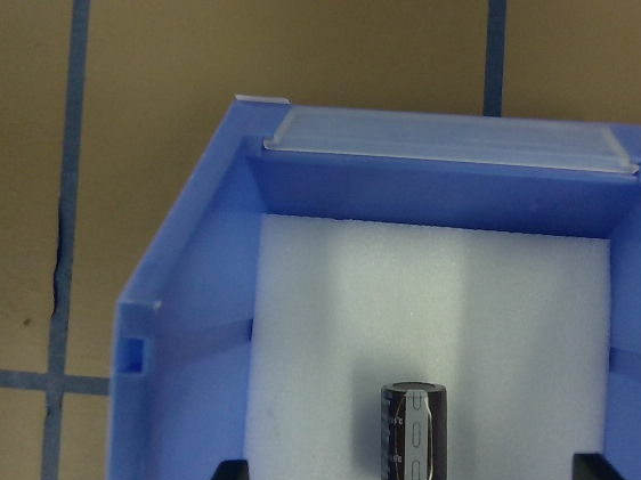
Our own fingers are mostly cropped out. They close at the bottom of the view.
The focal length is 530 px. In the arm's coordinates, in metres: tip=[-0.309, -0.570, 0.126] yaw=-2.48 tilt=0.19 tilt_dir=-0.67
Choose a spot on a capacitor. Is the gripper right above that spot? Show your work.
Capacitor: at (412, 405)
Going straight down, the gripper lands at: (403, 420)
Gap right in the picture ≈ 0.004 m
Gap up in the picture ≈ 0.006 m
Picture right, in the arm's axes = (cos(yaw), sin(yaw)) = (cos(-2.48), sin(-2.48)) = (-0.789, -0.614)
Picture up, in the arm's axes = (-sin(yaw), cos(yaw)) = (0.614, -0.789)
Move = gap right × picture right + gap up × picture up = 0.004 × (-0.789, -0.614) + 0.006 × (0.614, -0.789) = (0.001, -0.007) m
New position = tip + move = (-0.309, -0.570) + (0.001, -0.007) = (-0.308, -0.577) m
Distance to move = √(0.001² + (-0.007)²) = 0.007 m
Lined up (within 0.02 m)? 0.007 < 0.02, so yes
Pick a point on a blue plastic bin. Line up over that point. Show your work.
Blue plastic bin: at (619, 182)
Going straight down, the gripper lands at: (403, 420)
Gap right in the picture ≈ 0.096 m
Gap up in the picture ≈ 0.102 m
Picture right, in the arm's axes = (cos(yaw), sin(yaw)) = (cos(-2.48), sin(-2.48)) = (-0.789, -0.614)
Picture up, in the arm's axes = (-sin(yaw), cos(yaw)) = (0.614, -0.789)
Move = gap right × picture right + gap up × picture up = 0.096 × (-0.789, -0.614) + 0.102 × (0.614, -0.789) = (-0.013, -0.139) m
New position = tip + move = (-0.309, -0.570) + (-0.013, -0.139) = (-0.322, -0.709) m
Distance to move = √((-0.013)² + (-0.139)²) = 0.140 m
Lined up before moving (within 0.02 m)? 0.140 ≥ 0.02, so no
